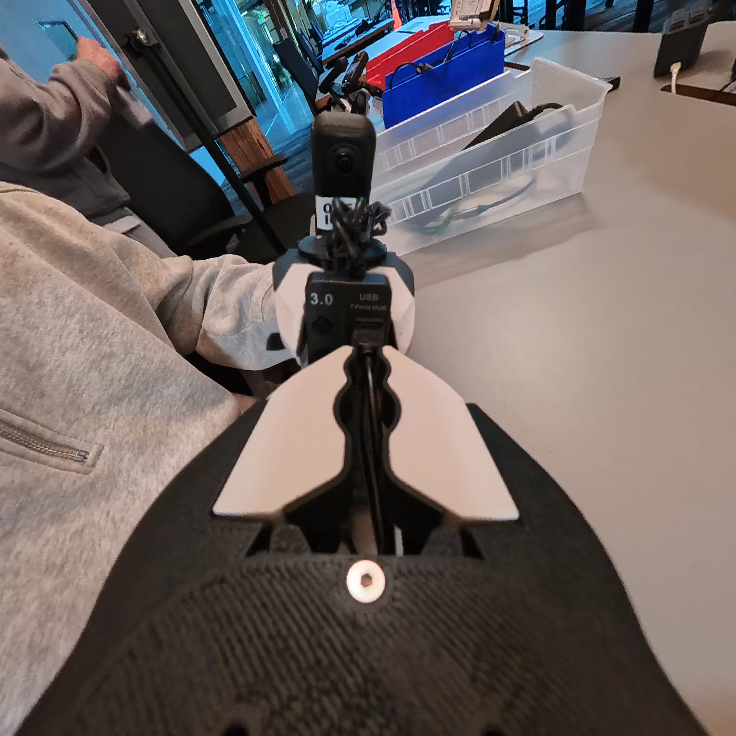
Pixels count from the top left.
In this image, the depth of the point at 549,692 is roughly 4.0 cm.
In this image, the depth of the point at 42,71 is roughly 282.0 cm.
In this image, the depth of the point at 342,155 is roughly 21.8 cm.
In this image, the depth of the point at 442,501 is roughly 6.8 cm.
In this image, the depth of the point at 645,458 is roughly 19.8 cm.
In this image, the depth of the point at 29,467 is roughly 18.9 cm.
